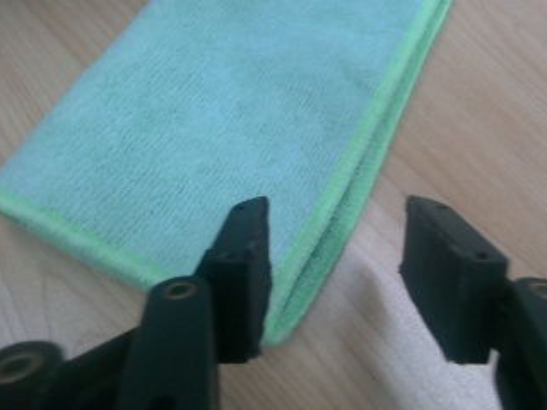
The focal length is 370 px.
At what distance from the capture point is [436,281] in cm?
7.9

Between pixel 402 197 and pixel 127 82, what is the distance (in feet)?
0.408

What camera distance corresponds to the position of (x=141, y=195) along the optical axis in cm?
14.1

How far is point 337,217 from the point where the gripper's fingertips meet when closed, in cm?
3.0

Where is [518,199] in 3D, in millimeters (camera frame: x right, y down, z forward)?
(98, -2, 140)

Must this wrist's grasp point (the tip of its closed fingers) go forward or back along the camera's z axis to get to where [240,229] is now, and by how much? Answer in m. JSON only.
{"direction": "back", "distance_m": 0.029}

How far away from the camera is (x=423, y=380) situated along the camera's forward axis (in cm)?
11.7

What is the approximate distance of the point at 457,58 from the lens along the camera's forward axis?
0.556ft

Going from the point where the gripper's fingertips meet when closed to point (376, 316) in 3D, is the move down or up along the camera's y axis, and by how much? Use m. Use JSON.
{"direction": "down", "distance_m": 0.032}

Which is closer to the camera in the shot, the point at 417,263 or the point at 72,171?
the point at 417,263

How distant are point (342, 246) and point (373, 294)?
2.0 cm

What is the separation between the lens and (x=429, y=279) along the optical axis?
8.3 cm

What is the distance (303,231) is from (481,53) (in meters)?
0.126

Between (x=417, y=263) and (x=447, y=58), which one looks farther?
(x=447, y=58)

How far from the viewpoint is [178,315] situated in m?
0.062

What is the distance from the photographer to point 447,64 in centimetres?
16.9

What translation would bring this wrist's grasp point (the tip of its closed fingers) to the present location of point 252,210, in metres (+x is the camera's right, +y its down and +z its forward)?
(-0.024, -0.005, -0.020)

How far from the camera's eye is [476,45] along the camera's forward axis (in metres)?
0.172

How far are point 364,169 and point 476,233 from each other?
0.248 feet

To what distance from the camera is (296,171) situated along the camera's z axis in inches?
5.89

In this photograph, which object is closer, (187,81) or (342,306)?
(342,306)

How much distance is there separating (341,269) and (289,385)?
42 mm

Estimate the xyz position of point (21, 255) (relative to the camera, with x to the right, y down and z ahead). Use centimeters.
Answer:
(-9.2, 1.9, 14.4)

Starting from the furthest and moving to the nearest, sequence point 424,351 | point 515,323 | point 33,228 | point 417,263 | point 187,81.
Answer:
1. point 187,81
2. point 33,228
3. point 424,351
4. point 417,263
5. point 515,323

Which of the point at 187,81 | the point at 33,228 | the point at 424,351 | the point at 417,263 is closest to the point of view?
the point at 417,263

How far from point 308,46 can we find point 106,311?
0.137 meters

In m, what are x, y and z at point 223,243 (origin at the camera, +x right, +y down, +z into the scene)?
(-0.010, 0.008, 0.078)
